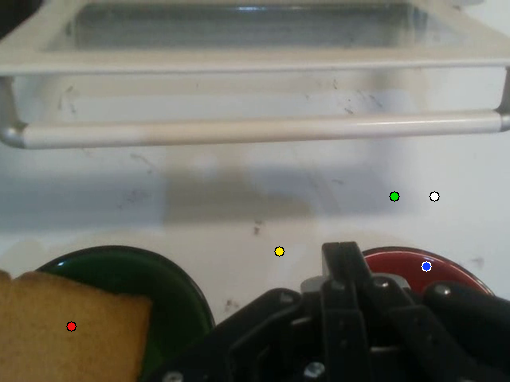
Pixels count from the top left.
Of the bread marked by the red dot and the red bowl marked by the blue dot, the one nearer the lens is the bread.
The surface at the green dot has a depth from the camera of 17.9 in.
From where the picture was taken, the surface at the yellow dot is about 16.5 in away.
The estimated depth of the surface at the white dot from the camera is 17.9 in.
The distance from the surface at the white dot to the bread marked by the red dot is 13.0 in.
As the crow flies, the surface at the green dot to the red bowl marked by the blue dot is 3.8 in.
